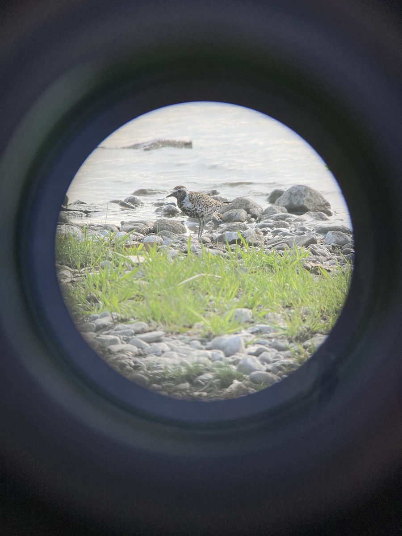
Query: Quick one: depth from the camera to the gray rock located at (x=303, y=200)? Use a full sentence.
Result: Seen from the camera, the gray rock located at (x=303, y=200) lies at a depth of 2.29 m.
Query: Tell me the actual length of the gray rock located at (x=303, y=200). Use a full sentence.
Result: Measured along its longest side, the gray rock located at (x=303, y=200) is about 0.20 m.
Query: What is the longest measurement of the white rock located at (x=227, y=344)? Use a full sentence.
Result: The actual length of the white rock located at (x=227, y=344) is close to 0.13 m.
